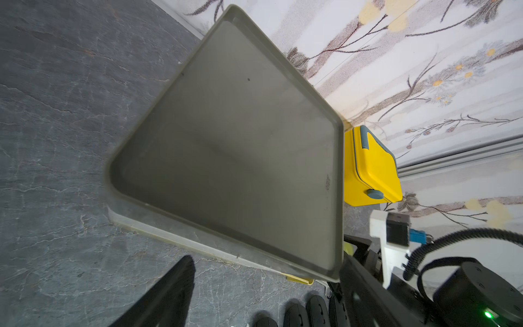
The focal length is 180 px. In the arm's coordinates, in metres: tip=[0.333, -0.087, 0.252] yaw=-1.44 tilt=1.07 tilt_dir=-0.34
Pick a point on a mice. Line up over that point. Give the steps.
Mice: at (316, 308)
Where the gripper would land: (159, 256)
Error right in the image: about 0.324 m
Error up in the image: about -0.100 m
Image right, in the arm's axes = (cos(yaw), sin(yaw)) = (cos(-1.44), sin(-1.44)) = (0.130, -0.991)
Image up, in the arm's axes = (-sin(yaw), cos(yaw)) = (0.991, 0.130)
Move = error right * image right + error up * image up = 0.324 * (0.130, -0.991) + (-0.100) * (0.991, 0.130) = (-0.057, -0.334) m
Target = tip + move = (0.333, -0.087) + (-0.057, -0.334) = (0.276, -0.421) m
Length of the move = sqrt((-0.057)^2 + (-0.334)^2) = 0.339 m
Already lined up (within 0.02 m)? 0.339 >= 0.02, so no
